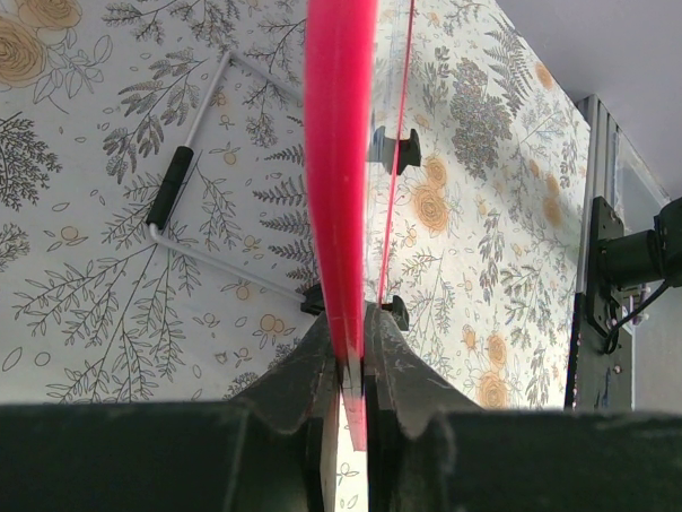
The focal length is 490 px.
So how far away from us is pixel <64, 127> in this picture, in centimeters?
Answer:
26.2 centimeters
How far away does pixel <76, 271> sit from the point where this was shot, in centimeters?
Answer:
24.6 centimeters
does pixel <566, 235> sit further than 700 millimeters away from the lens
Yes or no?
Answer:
No
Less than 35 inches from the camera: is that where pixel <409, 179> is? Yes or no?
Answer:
Yes
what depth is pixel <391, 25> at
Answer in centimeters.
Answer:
46.4 centimeters
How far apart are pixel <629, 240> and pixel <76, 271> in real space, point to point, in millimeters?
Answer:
582 millimeters
